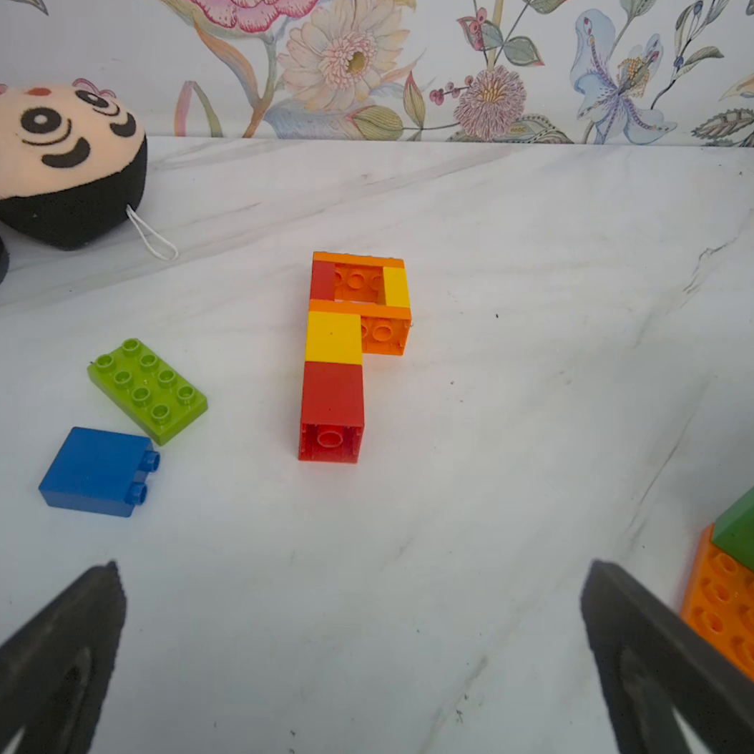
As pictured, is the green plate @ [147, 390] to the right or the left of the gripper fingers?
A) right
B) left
B) left

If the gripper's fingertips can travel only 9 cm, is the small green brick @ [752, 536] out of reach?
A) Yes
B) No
A) Yes

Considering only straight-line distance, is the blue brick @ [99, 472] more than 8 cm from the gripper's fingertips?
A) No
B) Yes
B) Yes

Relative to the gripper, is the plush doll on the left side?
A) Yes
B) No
A) Yes

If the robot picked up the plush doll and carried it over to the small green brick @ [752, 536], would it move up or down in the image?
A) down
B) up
A) down

